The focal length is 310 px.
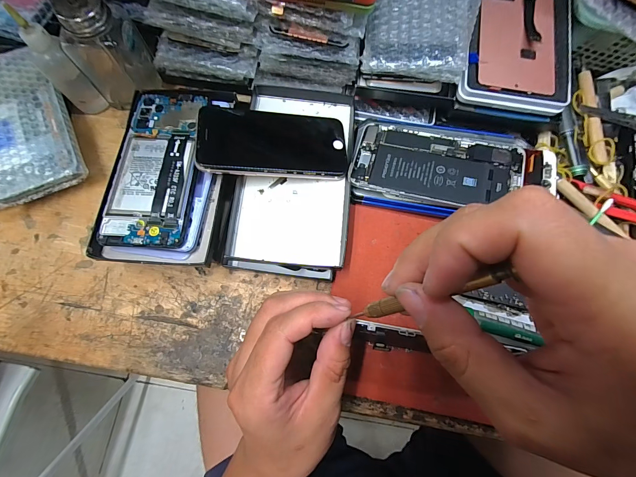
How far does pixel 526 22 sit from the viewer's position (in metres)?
0.300

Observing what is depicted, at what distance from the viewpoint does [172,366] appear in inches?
10.64

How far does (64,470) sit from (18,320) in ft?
2.755

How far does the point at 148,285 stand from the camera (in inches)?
11.36

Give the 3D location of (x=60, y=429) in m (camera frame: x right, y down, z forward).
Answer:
(-0.691, 0.515, 0.833)

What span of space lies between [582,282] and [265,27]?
0.961ft

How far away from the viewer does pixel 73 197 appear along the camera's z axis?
12.11 inches

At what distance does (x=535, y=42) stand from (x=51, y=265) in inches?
19.66

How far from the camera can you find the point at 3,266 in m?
0.285

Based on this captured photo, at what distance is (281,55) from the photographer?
0.285 meters

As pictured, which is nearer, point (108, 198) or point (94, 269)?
point (108, 198)

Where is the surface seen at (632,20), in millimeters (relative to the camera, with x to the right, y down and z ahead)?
(278, -193, 275)

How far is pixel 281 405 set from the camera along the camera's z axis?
180 mm

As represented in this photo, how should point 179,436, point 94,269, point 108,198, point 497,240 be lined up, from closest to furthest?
point 497,240, point 108,198, point 94,269, point 179,436

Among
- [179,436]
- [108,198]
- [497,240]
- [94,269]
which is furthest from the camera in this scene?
[179,436]

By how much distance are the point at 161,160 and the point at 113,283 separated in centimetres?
12.3

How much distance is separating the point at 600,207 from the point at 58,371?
1224mm

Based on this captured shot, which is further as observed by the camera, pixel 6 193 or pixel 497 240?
pixel 6 193

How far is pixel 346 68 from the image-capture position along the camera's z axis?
11.72 inches

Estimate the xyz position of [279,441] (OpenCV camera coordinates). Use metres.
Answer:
(-0.023, 0.121, 0.184)

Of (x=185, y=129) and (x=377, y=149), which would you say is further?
(x=377, y=149)

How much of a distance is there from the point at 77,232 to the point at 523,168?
0.429 m

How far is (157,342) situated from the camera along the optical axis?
27.5 cm
